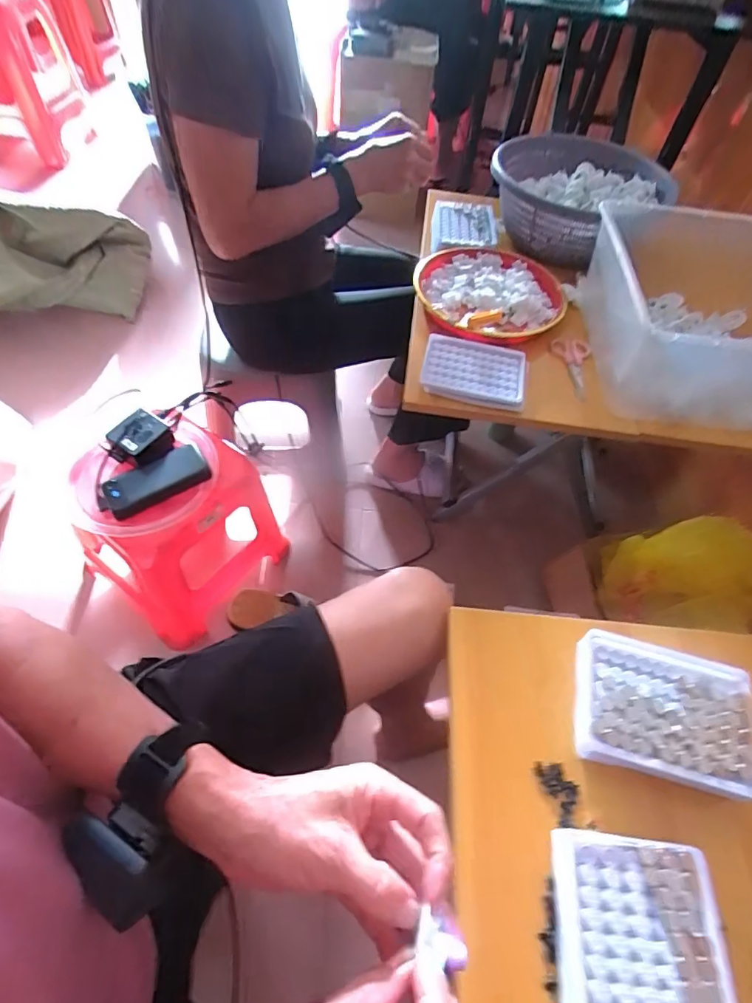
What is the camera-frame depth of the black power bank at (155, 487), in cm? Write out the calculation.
Edges: (100, 508), (204, 457)
Actual size parallel to the image plane ~ 18.0 cm
Apparent size = sqrt((204 - 100)**2 + (508 - 457)**2) = 116 px
Focal length ~ 510 px
Depth = focal length * actual size / apparent size = 510 * 18.0 / 116 = 79.1 cm
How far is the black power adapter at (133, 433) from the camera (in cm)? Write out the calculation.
Edges: (113, 450), (157, 416)
Actual size parallel to the image plane ~ 8.9 cm
Apparent size = sqrt((157 - 113)**2 + (450 - 416)**2) = 56 px
Depth = focal length * actual size / apparent size = 510 * 8.9 / 56 = 81.1 cm
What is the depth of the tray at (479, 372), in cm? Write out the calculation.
Edges: (422, 362), (524, 384)
Actual size parallel to the image plane ~ 13.5 cm
Apparent size = sqrt((524 - 422)**2 + (384 - 362)**2) = 104 px
Depth = focal length * actual size / apparent size = 510 * 13.5 / 104 = 66.2 cm
